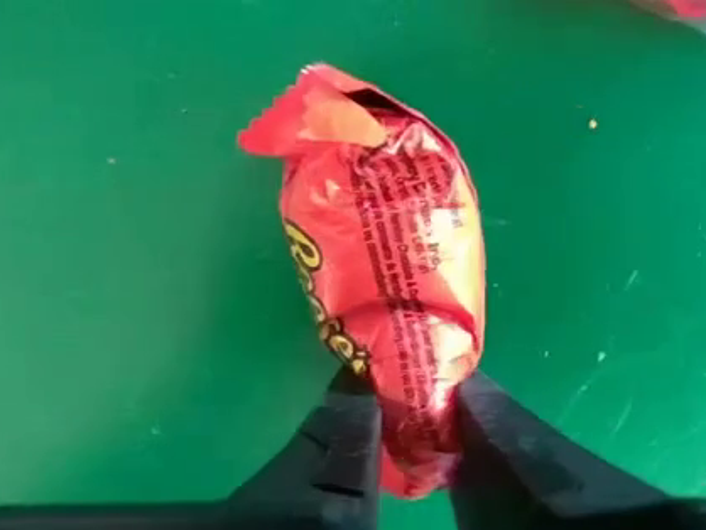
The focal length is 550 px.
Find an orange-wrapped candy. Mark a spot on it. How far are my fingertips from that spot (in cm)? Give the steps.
Where the fingertips would meet: at (425, 395), depth ≈ 10.9 cm
Orange-wrapped candy: at (379, 201), depth ≈ 8.3 cm
Ahead = object depth - fingertip depth = 8.3 - 10.9 = -2.6 cm
Right of the fingertips ≈ -0.9 cm
Down from the fingertips ≈ -3.4 cm
Distance = √(ahead² + right² + down²) = √((-2.6)² + (-0.9)² + (-3.4)²) = 4.4 cm
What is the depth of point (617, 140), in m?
0.09
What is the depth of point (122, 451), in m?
0.12
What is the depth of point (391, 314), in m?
0.09
